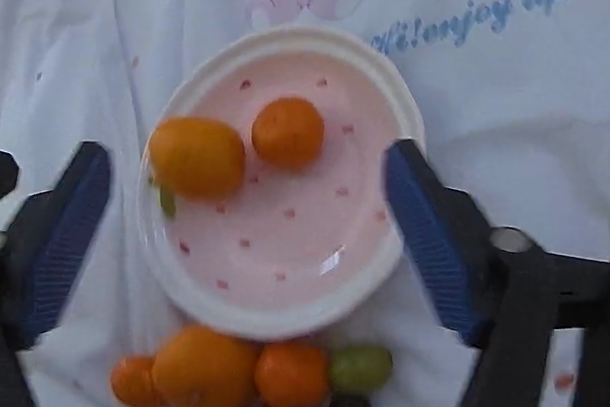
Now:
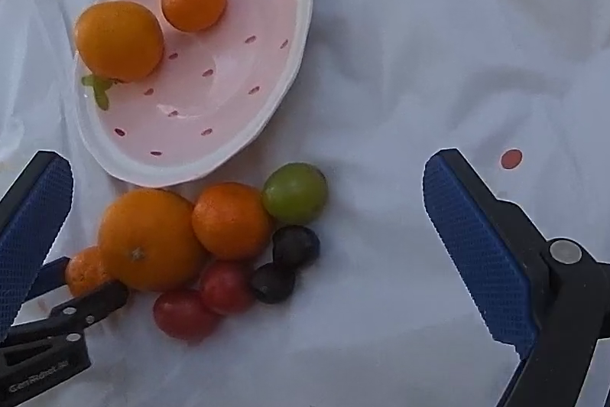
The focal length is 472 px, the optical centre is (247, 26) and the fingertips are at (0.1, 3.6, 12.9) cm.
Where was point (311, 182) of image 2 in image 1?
[379, 362]
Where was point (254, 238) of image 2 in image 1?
[312, 398]
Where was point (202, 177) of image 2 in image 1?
[273, 337]
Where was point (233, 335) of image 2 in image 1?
out of view
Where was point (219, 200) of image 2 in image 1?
[284, 356]
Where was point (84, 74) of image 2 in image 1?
[151, 176]
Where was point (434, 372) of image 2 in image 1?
out of view
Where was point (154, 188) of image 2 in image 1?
[219, 332]
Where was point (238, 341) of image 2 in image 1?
out of view
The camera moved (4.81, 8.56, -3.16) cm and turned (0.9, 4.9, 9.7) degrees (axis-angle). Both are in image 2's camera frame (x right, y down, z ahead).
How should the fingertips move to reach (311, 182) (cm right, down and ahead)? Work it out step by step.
Same point in image 1: (379, 362)
Lens distortion: too large to triangulate
Depth by eye ≈ 22.0 cm
Right of the camera ≈ 3.1 cm
Down from the camera ≈ 7.6 cm
Offset = (right, down, depth) - fingertips = (3.1, 7.6, 22.0) - (0.1, 3.6, 12.9) = (3.0, 4.0, 9.1) cm
Would the fingertips close on that exact spot? no
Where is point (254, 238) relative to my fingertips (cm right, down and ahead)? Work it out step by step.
Same point in image 1: (312, 398)
Lens distortion: too large to triangulate
Depth by eye ≈ 22.0 cm
Right of the camera ≈ 0.4 cm
Down from the camera ≈ 10.6 cm
Offset = (right, down, depth) - fingertips = (0.4, 10.6, 22.0) - (0.1, 3.6, 12.9) = (0.3, 7.0, 9.1) cm
Would the fingertips close on that exact spot? no
